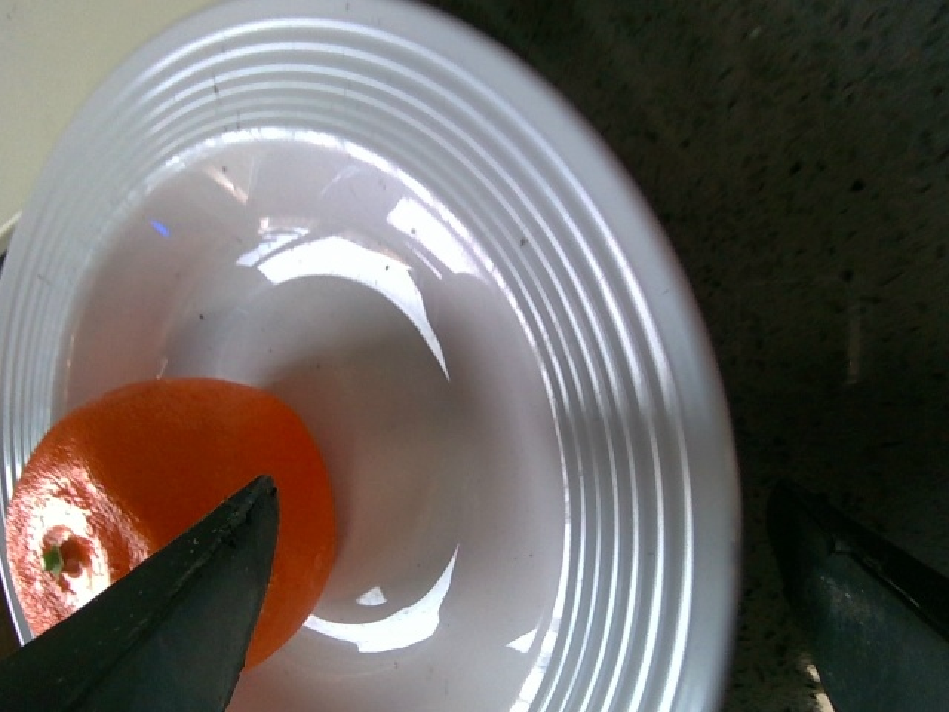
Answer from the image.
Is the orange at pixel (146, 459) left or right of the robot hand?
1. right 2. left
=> 2. left
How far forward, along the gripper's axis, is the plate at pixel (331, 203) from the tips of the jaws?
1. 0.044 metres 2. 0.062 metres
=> 2. 0.062 metres
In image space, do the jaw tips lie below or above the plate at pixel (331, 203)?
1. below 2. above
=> 1. below
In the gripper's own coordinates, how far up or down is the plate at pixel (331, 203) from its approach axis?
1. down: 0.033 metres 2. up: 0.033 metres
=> 2. up: 0.033 metres
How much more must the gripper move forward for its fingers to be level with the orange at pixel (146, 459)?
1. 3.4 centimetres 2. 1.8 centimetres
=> 2. 1.8 centimetres
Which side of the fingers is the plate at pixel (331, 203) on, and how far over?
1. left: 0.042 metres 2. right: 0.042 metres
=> 1. left: 0.042 metres
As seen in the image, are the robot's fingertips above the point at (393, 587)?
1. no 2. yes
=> 2. yes
